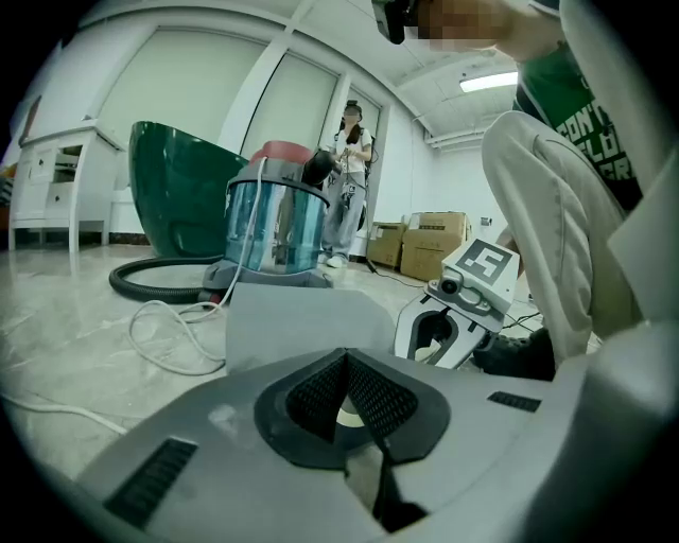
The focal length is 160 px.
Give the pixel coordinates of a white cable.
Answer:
(171, 334)

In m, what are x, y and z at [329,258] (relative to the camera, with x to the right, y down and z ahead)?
(-0.118, -0.115, 1.392)

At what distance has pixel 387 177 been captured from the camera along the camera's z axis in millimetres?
2008

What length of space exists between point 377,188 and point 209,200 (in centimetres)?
191.6

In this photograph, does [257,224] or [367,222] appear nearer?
[257,224]

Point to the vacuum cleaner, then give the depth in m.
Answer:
(277, 228), 0.361 m

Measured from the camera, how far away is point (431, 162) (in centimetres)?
257.1

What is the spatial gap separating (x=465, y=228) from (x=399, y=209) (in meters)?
1.282

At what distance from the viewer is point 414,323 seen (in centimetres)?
16.9

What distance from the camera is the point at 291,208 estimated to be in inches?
14.31

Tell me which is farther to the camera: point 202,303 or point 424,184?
point 424,184

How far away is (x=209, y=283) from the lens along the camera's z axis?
0.296 m

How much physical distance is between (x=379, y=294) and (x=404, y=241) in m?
1.051

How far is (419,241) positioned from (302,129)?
1.747 metres

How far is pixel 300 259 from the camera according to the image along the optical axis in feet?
1.364

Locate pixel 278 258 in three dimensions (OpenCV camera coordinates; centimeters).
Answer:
(-15.8, -3.2, 37.7)

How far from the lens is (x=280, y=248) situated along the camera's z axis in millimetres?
375

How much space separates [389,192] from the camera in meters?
2.085

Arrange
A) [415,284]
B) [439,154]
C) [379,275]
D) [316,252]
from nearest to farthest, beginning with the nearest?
[316,252] < [415,284] < [379,275] < [439,154]
